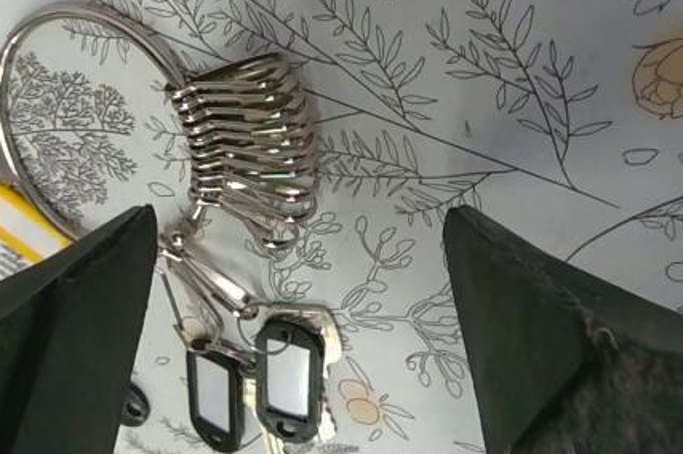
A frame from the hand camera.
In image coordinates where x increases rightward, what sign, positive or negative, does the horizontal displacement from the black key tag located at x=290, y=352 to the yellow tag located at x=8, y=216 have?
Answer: negative
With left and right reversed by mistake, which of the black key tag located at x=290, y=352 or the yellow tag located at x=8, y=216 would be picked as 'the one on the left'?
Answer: the black key tag
